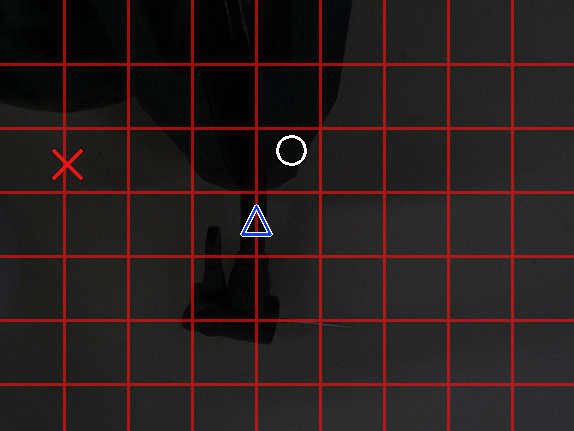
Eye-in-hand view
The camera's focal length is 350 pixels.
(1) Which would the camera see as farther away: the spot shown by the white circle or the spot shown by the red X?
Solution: the spot shown by the red X
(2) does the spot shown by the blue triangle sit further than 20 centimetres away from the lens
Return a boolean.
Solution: false
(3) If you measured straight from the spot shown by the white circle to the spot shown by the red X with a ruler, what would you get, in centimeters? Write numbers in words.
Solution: eight centimetres
